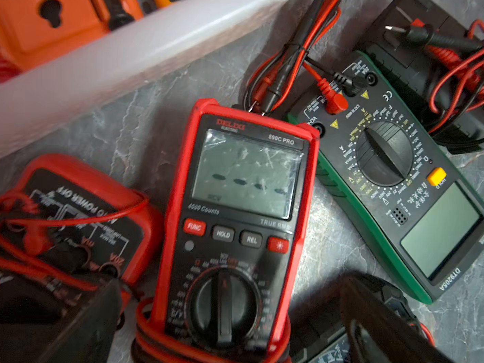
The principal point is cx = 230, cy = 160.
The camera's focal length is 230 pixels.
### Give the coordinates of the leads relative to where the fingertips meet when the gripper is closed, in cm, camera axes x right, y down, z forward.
[-4.0, 3.4, 1.9]

